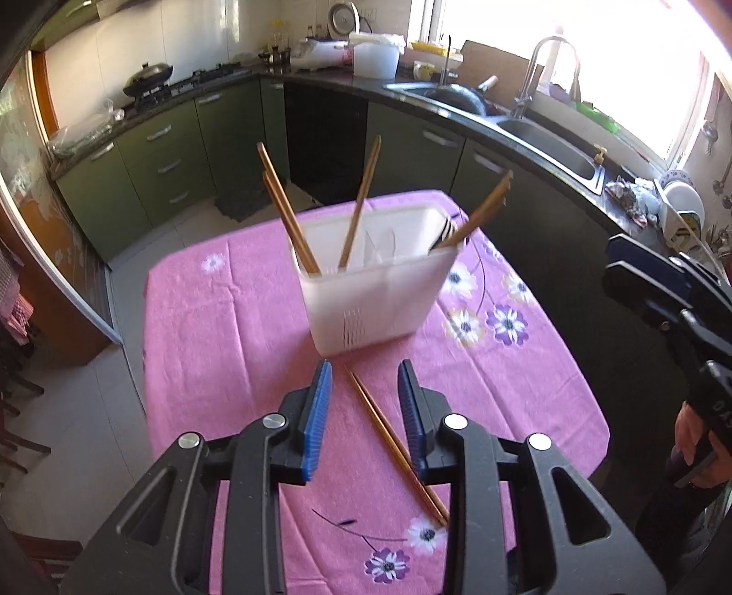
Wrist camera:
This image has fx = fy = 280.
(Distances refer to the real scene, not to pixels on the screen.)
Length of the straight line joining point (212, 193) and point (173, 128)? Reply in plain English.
approx 54.3cm
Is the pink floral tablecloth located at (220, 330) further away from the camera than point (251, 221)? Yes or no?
No.
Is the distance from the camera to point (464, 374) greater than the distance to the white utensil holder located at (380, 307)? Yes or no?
Yes.
